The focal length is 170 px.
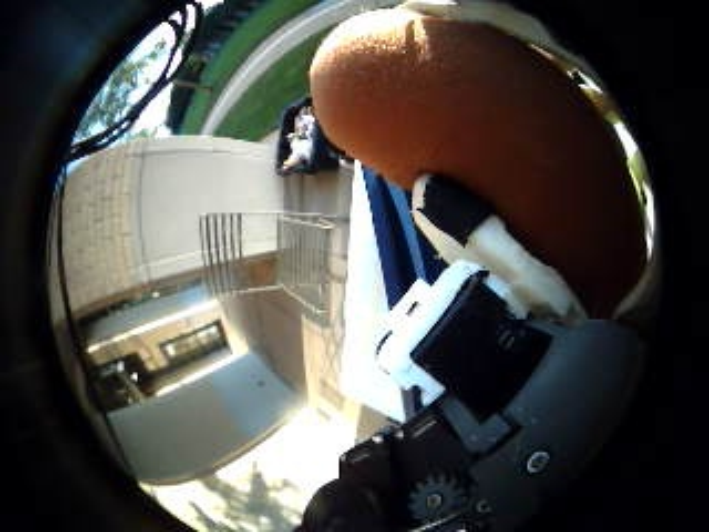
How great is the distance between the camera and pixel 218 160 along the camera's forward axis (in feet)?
2.52

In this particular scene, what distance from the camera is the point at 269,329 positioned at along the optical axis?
2415 mm

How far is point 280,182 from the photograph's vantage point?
1.16m

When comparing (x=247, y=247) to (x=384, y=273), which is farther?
(x=247, y=247)

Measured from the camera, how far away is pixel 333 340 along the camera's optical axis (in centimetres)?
153.2

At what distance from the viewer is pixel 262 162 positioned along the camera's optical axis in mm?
1010

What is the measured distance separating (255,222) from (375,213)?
122.0cm

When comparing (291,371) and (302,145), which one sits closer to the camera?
(302,145)

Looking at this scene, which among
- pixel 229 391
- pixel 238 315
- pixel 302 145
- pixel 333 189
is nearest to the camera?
pixel 302 145

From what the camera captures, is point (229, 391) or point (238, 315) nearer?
point (229, 391)

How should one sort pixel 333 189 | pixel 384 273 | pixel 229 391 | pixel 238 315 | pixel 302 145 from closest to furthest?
1. pixel 384 273
2. pixel 302 145
3. pixel 333 189
4. pixel 229 391
5. pixel 238 315

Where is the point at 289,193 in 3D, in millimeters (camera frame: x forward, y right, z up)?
(1246, -515, 545)

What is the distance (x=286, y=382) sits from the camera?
8.808 feet

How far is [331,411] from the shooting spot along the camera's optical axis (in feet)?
6.65

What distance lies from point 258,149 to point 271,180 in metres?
0.26

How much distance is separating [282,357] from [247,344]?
196.4cm

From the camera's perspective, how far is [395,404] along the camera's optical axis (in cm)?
25.5

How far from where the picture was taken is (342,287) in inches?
51.79

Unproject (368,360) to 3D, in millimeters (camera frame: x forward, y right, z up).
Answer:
(265, 27, -171)

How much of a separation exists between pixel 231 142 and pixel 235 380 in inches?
163.62

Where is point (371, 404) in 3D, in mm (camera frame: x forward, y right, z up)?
(291, 39, -308)

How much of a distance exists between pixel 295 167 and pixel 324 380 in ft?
7.54

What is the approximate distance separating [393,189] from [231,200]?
47.50 inches
